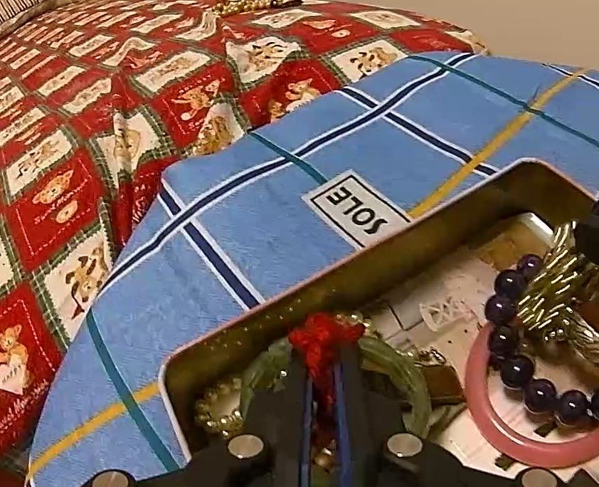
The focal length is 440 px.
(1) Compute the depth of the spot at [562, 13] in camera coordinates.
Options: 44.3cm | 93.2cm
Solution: 93.2cm
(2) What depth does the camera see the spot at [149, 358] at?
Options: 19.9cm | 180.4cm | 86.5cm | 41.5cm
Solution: 19.9cm
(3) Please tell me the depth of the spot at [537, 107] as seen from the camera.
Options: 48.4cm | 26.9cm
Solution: 26.9cm
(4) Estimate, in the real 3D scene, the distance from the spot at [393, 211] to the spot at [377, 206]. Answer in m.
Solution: 0.009m
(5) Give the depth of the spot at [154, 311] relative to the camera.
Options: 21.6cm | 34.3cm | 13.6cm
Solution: 21.6cm
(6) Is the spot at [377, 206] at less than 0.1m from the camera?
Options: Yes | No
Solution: No
